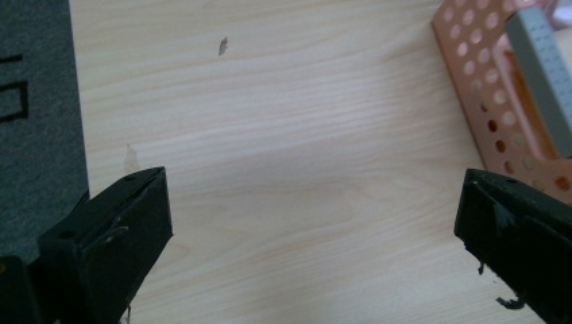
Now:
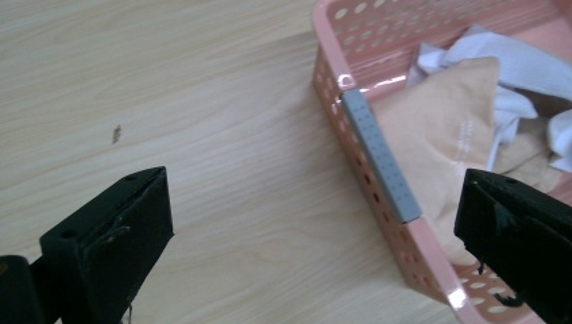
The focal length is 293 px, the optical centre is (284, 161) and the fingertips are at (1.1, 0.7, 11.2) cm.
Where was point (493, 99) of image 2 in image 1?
out of view
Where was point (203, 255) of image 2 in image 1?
[303, 181]
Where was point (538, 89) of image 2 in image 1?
out of view
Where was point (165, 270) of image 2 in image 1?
[263, 189]
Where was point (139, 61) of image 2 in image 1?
out of view
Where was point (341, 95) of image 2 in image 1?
[514, 14]
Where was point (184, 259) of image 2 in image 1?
[284, 182]
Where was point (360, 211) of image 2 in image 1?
[470, 162]
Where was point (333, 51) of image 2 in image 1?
out of view
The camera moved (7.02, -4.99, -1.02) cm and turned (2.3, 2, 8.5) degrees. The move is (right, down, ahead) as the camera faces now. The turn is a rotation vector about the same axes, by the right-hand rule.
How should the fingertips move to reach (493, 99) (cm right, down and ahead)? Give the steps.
Match in image 1: out of view, so can't triangulate
Depth by eye ~ 19.5 cm
Right of the camera = (x - centre x) * depth / focal length = (493 - 284) * 19.5 / 293 = 13.9 cm
Down from the camera = (y - centre y) * depth / focal length = (99 - 161) * 19.5 / 293 = -4.1 cm
Offset = (right, down, depth) - fingertips = (13.9, -4.1, 19.5) - (1.1, 0.7, 11.2) = (12.8, -4.8, 8.3) cm
Between the fingers? no
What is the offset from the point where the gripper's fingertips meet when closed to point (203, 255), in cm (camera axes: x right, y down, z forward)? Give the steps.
Match in image 1: (303, 181)
Lens distortion: small
Corrected for the turn = (303, 181) rotated by (-2.3, -2, -8.5) degrees = (296, 190)
Parallax in x = 296 - 203 = 93 px
Pixels from centre = 296 - 284 = 12 px
Depth = (focal length * move right - pixels from centre * move ahead) / parallax = (293 * 7.02 - 12 * (-1.02)) / 93 = (2056.86 - (-12.24)) / 93 = 2069.1 / 93 = 22.2 cm
Right of the camera = (x - centre x) * depth / focal length = (203 - 284) * 22.2 / 293 = -6.1 cm
Down from the camera = (y - centre y) * depth / focal length = (255 - 161) * 22.2 / 293 = 7.1 cm
Offset = (right, down, depth) - fingertips = (-6.1, 7.1, 22.2) - (1.1, 0.7, 11.2) = (-7.2, 6.4, 11.0) cm
Between the fingers? no
